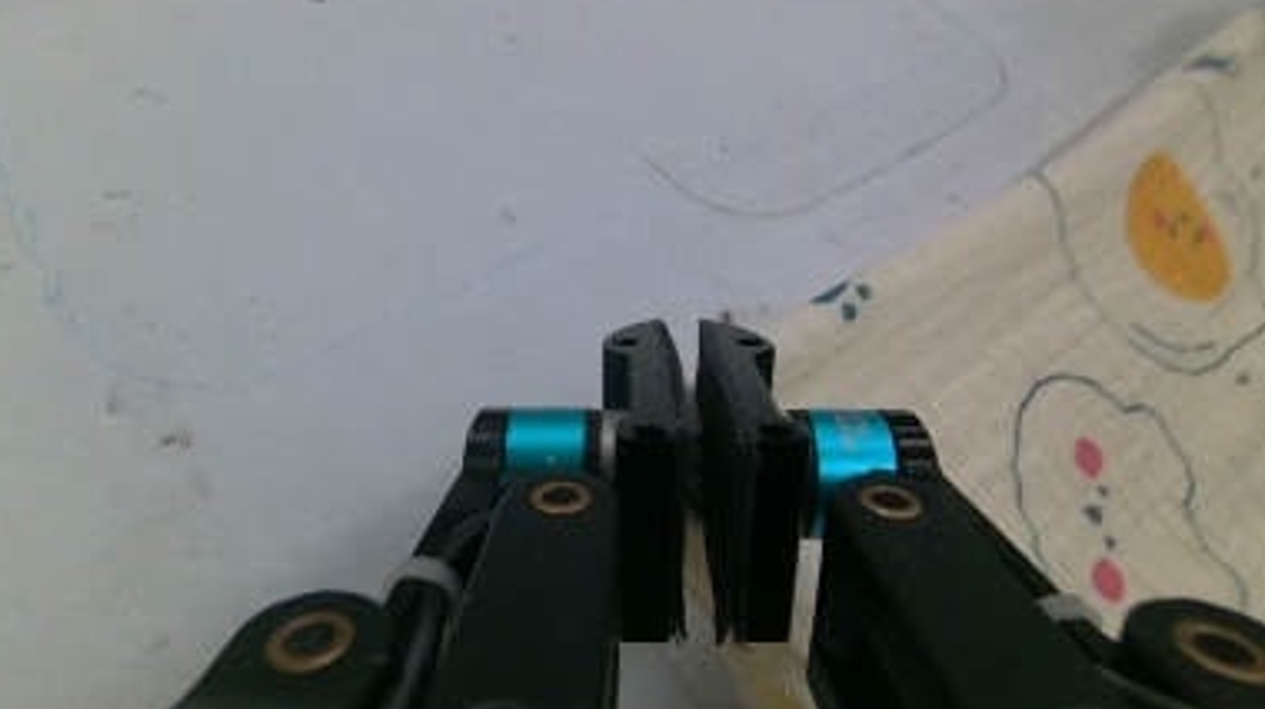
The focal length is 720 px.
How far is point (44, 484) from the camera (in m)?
0.122
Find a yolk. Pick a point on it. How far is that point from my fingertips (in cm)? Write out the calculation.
Where the fingertips would meet: pixel (675, 390), depth ≈ 11.2 cm
Yolk: pixel (1176, 237), depth ≈ 20.5 cm
Forward = object depth - fingertip depth = 20.5 - 11.2 = 9.3 cm
Right of the fingertips ≈ 15.3 cm
Down from the fingertips ≈ -3.8 cm
Distance = √(forward² + right² + down²) = √(9.3² + 15.3² + (-3.8)²) = 18.3 cm
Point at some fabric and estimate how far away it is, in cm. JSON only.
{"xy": [1083, 334], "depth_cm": 17.9}
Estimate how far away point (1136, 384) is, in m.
0.172
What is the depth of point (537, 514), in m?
0.067
